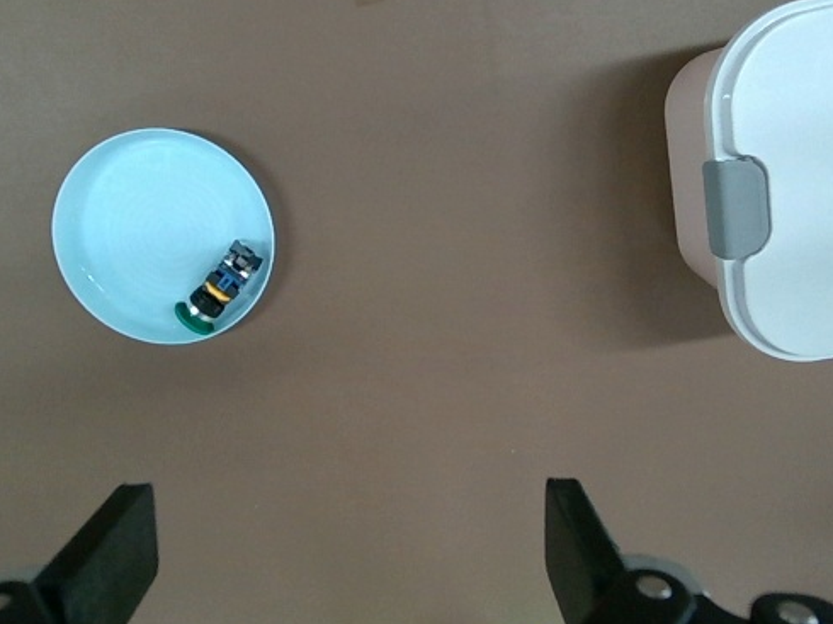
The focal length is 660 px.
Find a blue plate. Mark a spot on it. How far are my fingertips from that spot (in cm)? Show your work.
Where the fingertips would meet: pixel (355, 492), depth ≈ 16.4 cm
Blue plate: pixel (135, 220), depth ≈ 56.6 cm
Forward = object depth - fingertip depth = 56.6 - 16.4 = 40.2 cm
Right of the fingertips ≈ -21.5 cm
Down from the fingertips ≈ -8.2 cm
Straight-line distance = sqrt(forward^2 + right^2 + down^2) = sqrt(40.2^2 + (-21.5)^2 + (-8.2)^2) = 46.3 cm
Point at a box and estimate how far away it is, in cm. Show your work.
Location: (816, 169)
Opposite edges: (799, 0), (799, 361)
Apparent size = 361 - 0 = 361 px
Actual size ≈ 23.1 cm
Depth = focal length * actual size / apparent size = 660 * 23.1 / 361 = 42.2 cm
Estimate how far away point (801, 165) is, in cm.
41.2
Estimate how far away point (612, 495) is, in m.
0.629
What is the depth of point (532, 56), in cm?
54.5
